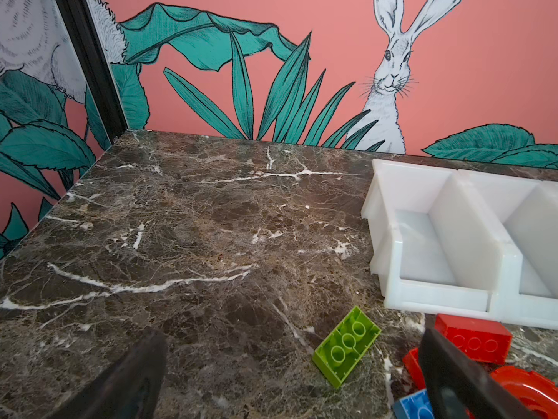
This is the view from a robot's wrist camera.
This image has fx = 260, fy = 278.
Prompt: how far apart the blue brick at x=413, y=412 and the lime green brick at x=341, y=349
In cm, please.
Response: 6.8

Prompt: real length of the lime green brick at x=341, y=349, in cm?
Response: 6.7

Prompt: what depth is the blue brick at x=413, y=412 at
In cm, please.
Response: 21.0

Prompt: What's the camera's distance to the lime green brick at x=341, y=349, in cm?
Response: 23.6

